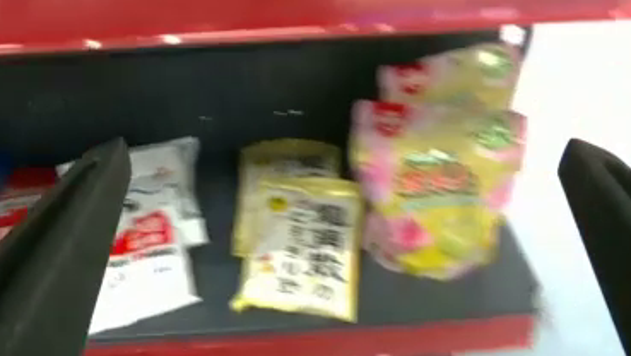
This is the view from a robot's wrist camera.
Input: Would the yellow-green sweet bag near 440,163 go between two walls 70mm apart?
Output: no
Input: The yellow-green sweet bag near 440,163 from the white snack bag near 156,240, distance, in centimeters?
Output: 33.3cm
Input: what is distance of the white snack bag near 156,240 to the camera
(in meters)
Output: 0.659m
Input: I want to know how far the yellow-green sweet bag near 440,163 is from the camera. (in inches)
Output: 22.8in
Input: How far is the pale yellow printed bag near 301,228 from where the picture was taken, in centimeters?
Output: 68.6cm
